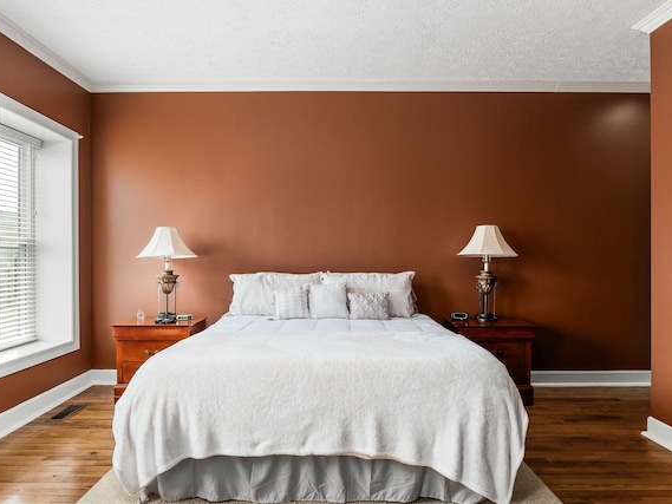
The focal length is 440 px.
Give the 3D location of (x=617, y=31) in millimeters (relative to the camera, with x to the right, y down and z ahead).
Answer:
(2104, -1655, 3316)

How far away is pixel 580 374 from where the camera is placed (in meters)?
4.26

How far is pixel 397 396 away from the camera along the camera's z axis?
6.96ft

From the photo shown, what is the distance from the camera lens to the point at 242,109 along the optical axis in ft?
13.9

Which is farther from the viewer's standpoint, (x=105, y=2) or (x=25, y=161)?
(x=25, y=161)

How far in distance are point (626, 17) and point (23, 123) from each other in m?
4.59

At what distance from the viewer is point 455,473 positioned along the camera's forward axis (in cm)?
203

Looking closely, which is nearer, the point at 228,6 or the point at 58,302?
the point at 228,6

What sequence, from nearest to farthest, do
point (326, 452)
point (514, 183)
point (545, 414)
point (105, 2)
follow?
1. point (326, 452)
2. point (105, 2)
3. point (545, 414)
4. point (514, 183)

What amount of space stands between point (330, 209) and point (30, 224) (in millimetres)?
2705

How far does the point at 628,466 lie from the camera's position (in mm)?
2648

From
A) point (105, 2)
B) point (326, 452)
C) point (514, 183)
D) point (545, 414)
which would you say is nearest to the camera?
point (326, 452)

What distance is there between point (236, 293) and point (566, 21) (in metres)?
3.33

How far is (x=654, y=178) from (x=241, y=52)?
3.27 m

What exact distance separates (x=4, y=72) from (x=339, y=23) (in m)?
2.45

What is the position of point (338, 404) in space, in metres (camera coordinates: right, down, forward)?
(0.01, 0.74, 2.11)

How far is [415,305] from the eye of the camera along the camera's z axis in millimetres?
3998

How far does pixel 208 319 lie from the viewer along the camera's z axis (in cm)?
424

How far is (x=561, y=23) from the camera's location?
3189mm

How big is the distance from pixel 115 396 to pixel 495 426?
9.83ft

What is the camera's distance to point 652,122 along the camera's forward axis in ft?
10.4

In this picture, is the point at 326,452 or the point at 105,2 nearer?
the point at 326,452

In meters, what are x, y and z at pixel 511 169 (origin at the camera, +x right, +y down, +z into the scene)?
(1.71, -0.80, 4.28)
